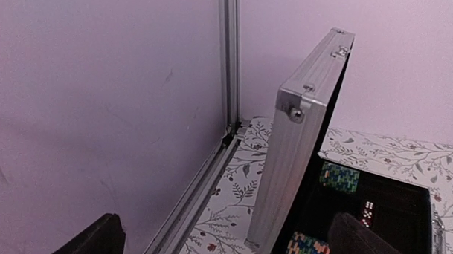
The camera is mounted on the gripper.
- How big is the gap between the gripper tips and the case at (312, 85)? No need to be exact.
- Around 10 cm.
